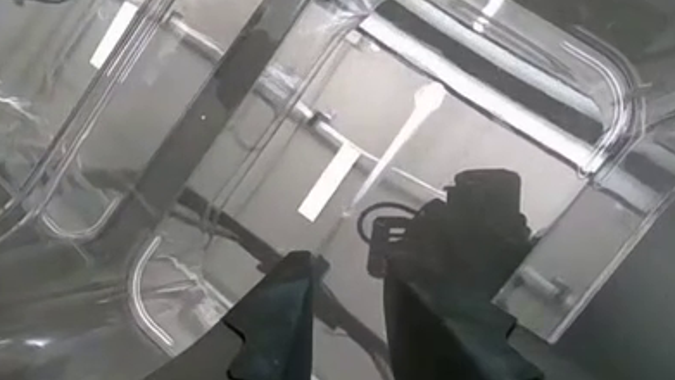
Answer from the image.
i need the depth for point (125, 278)
Report lengths in mm. Leave out the unit.
=> 294
Say the depth of point (14, 69). Report lengths in mm. Leave out the unit.
=> 313
How far off is point (140, 123) from whoever took this picture in mm? Leave out the unit.
=> 293
Need the closer of point (536, 194) and point (185, 190) to the camera.
=> point (536, 194)
Is distance camera to point (643, 80) smaller than 100 millimetres? Return a boolean.
=> False
In this picture, how far from the camera is point (320, 368) in mm? Leave out the unit.
=> 267
